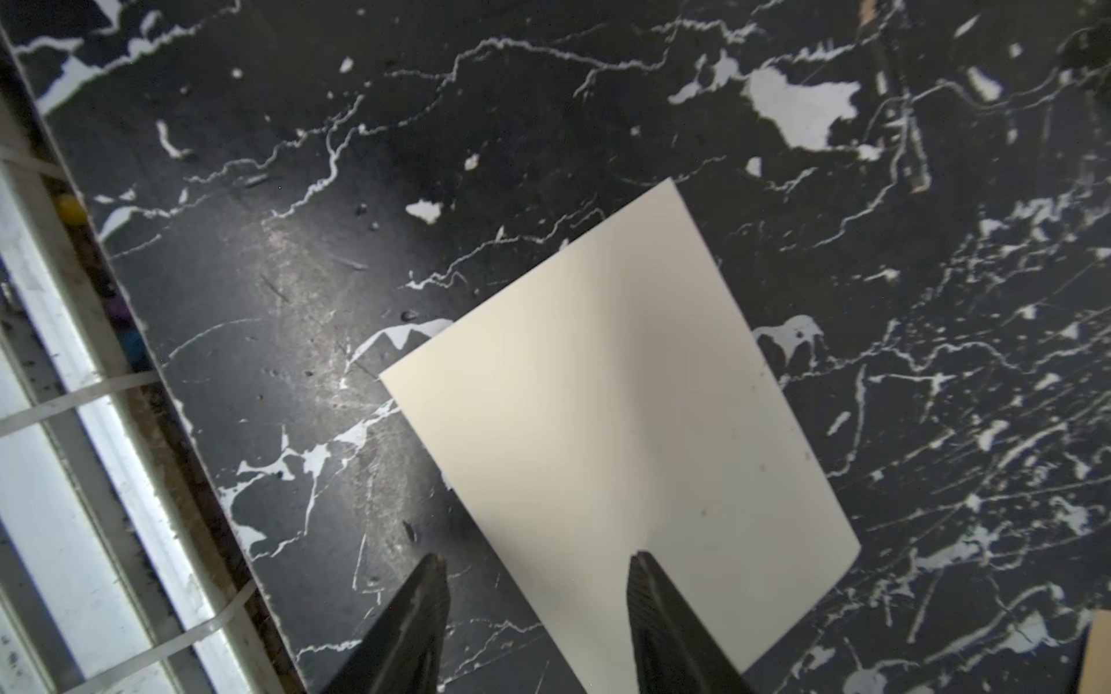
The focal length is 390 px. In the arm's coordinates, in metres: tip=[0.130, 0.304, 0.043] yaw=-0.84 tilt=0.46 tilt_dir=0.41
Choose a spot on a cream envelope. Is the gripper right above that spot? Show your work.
Cream envelope: at (596, 408)
Going straight down, the gripper lands at: (526, 516)
Gap right in the picture ≈ 0.022 m
Gap up in the picture ≈ 0.032 m
Picture right, in the arm's axes = (cos(yaw), sin(yaw)) = (cos(-0.84), sin(-0.84)) = (0.667, -0.745)
Picture up, in the arm's axes = (-sin(yaw), cos(yaw)) = (0.745, 0.667)
Move = gap right × picture right + gap up × picture up = 0.022 × (0.667, -0.745) + 0.032 × (0.745, 0.667) = (0.039, 0.005) m
Target = tip + move = (0.130, 0.304) + (0.039, 0.005) = (0.169, 0.309) m
Distance to move = √(0.039² + 0.005²) = 0.039 m
Lined up (within 0.02 m)? 0.039 ≥ 0.02, so no
